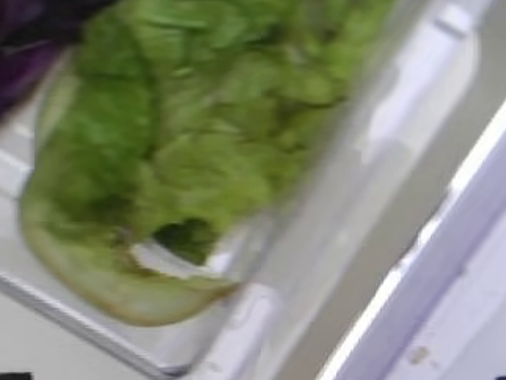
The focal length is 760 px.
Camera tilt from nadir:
10°
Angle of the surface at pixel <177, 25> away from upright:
82°
